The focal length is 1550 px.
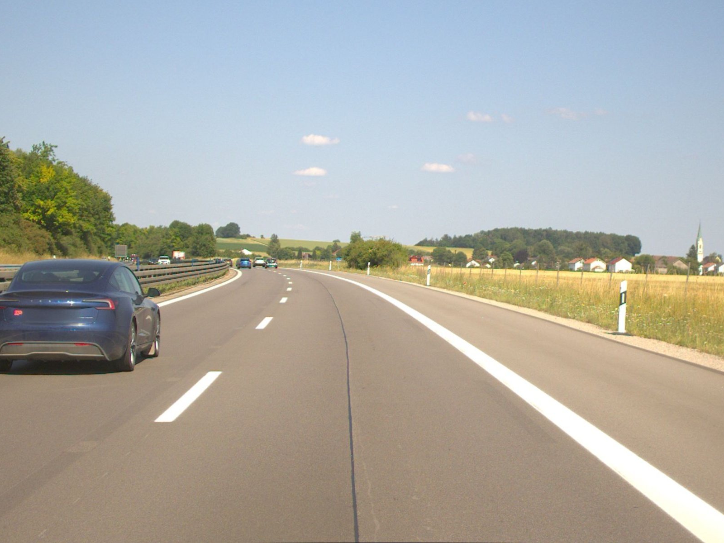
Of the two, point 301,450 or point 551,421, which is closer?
point 301,450

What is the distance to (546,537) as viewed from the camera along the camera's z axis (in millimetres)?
8391

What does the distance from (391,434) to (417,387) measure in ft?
15.6

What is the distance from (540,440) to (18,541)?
5764mm

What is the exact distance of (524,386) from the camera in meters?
17.9

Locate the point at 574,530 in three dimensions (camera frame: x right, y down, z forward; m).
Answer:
(1.16, 1.41, 8.48)

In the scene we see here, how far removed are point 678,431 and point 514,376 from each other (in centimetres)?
597

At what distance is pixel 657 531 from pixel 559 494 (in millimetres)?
1368

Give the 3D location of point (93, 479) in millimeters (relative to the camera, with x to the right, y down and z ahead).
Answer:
(-1787, 1375, 10355)

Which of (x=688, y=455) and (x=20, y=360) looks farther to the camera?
(x=20, y=360)

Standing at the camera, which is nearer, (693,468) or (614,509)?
(614,509)

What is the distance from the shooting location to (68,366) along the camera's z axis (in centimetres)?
1694

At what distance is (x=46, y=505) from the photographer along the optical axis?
9.45 m

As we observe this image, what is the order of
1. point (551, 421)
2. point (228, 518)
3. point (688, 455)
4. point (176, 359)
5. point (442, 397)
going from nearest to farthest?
point (228, 518)
point (688, 455)
point (551, 421)
point (442, 397)
point (176, 359)

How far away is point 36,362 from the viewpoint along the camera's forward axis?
16774 millimetres

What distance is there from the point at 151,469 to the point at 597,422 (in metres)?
4.81

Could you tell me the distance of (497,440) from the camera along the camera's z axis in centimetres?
1268

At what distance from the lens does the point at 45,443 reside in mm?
12506

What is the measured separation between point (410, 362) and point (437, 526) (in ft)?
42.5

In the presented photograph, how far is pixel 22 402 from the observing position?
15.7 m

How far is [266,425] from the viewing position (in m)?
14.0

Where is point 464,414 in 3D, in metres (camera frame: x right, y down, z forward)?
(0.98, 1.35, 14.76)

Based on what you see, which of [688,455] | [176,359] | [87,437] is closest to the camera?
[688,455]
